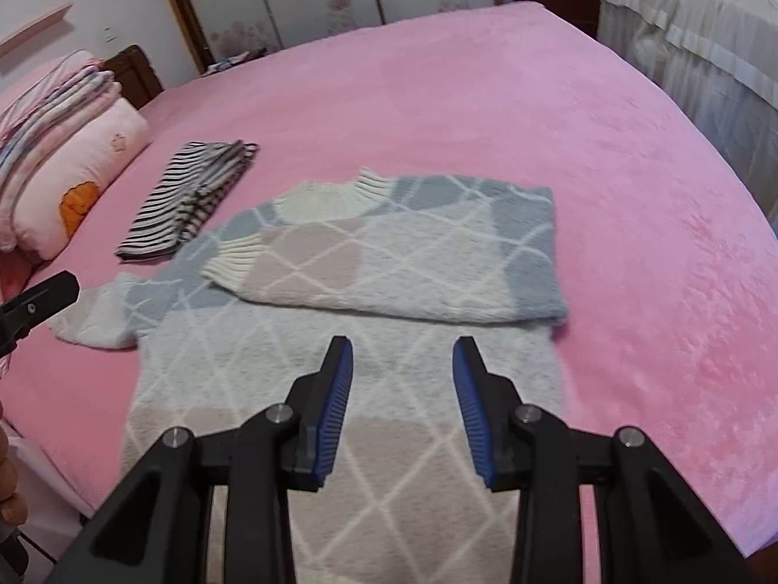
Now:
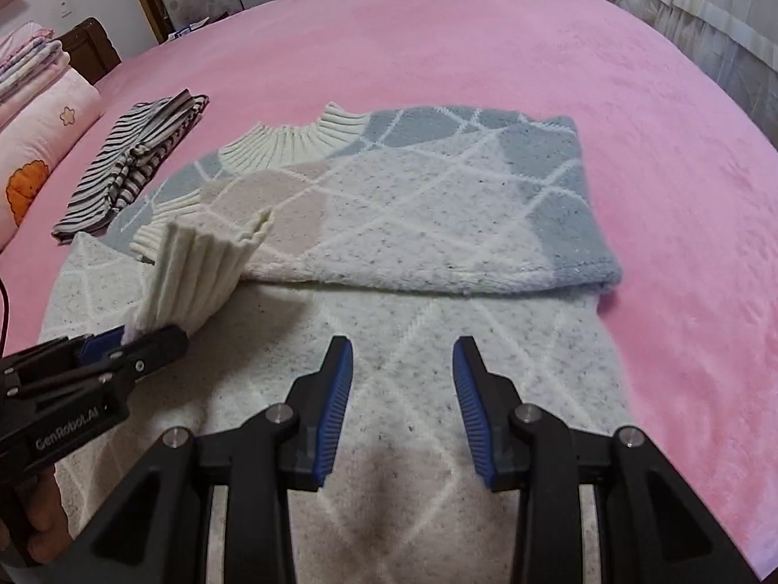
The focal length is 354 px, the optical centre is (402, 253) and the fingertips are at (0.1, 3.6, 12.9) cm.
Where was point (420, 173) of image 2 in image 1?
[430, 233]
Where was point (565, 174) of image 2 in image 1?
[535, 237]
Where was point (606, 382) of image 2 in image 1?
[547, 386]
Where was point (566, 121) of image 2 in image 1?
[545, 191]
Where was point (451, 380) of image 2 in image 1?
[449, 382]
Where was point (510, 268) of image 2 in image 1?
[485, 305]
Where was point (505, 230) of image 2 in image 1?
[486, 278]
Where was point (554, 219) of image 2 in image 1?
[521, 271]
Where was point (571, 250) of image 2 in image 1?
[530, 294]
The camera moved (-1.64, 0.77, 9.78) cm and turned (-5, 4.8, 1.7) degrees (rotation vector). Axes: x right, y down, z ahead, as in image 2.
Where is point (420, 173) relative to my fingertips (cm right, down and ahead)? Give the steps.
Same point in image 1: (430, 233)
Lens distortion: too large to triangulate
Depth: about 27.0 cm
Right of the camera = (x - centre x) * depth / focal length = (420 - 402) * 27.0 / 354 = 1.4 cm
Down from the camera = (y - centre y) * depth / focal length = (173 - 253) * 27.0 / 354 = -6.1 cm
From the fingertips = (right, down, depth) - fingertips = (1.4, -6.1, 27.0) - (0.1, 3.6, 12.9) = (1.3, -9.7, 14.1) cm
Between the fingers? no
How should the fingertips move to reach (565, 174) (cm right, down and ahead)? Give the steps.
Same point in image 1: (535, 237)
Lens distortion: too large to triangulate
Depth: about 22.5 cm
Right of the camera: about 11.5 cm
Down from the camera: about -5.5 cm
From the fingertips = (right, down, depth) - fingertips = (11.5, -5.5, 22.5) - (0.1, 3.6, 12.9) = (11.4, -9.1, 9.6) cm
Between the fingers? no
